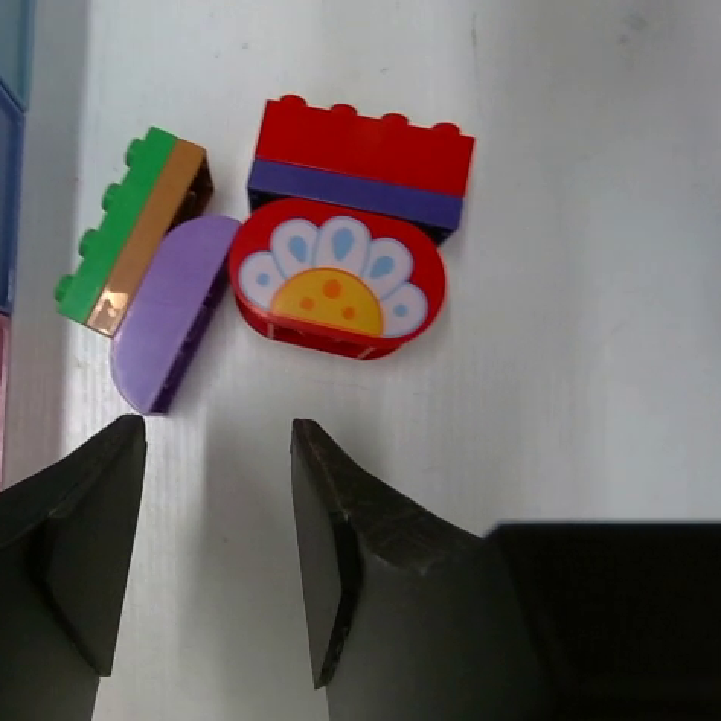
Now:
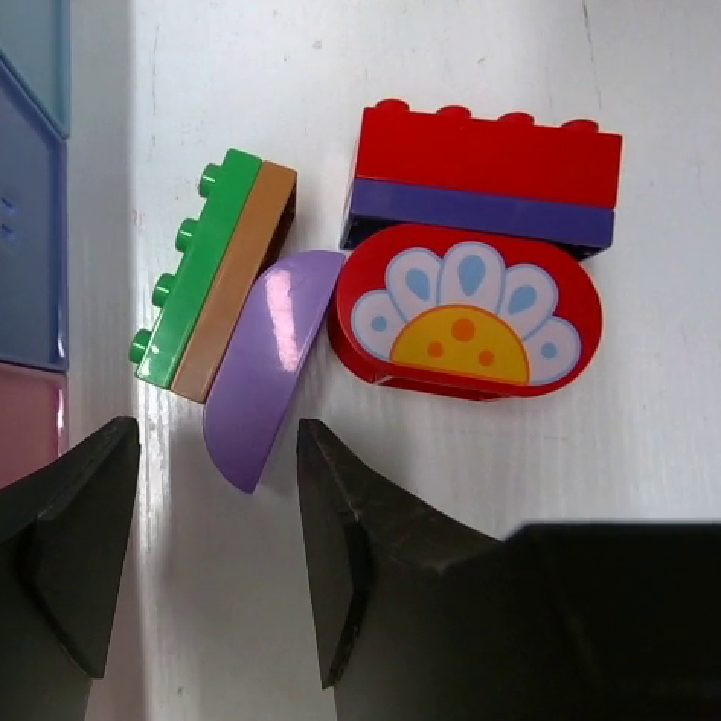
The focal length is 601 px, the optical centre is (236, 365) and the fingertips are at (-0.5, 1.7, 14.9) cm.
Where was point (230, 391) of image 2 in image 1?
[137, 329]
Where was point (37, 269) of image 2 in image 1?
out of view
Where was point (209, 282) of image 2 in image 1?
[125, 237]
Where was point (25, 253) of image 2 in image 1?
out of view
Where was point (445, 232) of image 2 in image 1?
[324, 207]
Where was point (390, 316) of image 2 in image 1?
[273, 274]
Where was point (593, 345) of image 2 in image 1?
[437, 308]
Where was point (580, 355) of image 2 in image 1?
[426, 316]
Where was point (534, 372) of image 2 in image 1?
[386, 327]
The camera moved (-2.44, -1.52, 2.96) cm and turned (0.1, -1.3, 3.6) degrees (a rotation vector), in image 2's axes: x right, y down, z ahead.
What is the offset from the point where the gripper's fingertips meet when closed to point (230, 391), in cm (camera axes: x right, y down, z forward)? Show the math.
Match in image 1: (137, 329)
Lens distortion: small
Corrected for the turn = (137, 329) rotated by (-0.1, 1.3, -3.6) degrees = (149, 336)
Parallax in x = 149 − 230 = -81 px
Pixels from centre = 149 − 236 = -87 px
Depth = (focal length × move right − pixels from centre × move ahead) / parallax = (601 × (-2.44) − (-87) × 2.96) / (-81) = (-1466.44 − (-257.52)) / (-81) = -1208.92 / (-81) = 14.9 cm
Right of the camera = (x − centre x) × depth / focal length = (230 − 236) × 14.9 / 601 = -0.1 cm
Down from the camera = (y − centre y) × depth / focal length = (391 − 365) × 14.9 / 601 = 0.6 cm
From the fingertips = (right, down, depth) − fingertips = (-0.1, 0.6, 14.9) − (-0.5, 1.7, 14.9) = (0.4, -1.1, 0.0) cm
Would the fingertips close on that exact spot? maybe
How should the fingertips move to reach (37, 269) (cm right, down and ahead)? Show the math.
Match in image 1: out of view, so can't triangulate
Depth ≈ 16.4 cm
Right of the camera = (x − centre x) × depth / focal length = (37 − 236) × 16.4 / 601 = -5.4 cm
Down from the camera = (y − centre y) × depth / focal length = (269 − 365) × 16.4 / 601 = -2.6 cm
From the fingertips = (right, down, depth) − fingertips = (-5.4, -2.6, 16.4) − (-0.5, 1.7, 14.9) = (-4.9, -4.3, 1.5) cm
Would the fingertips close on that exact spot? no
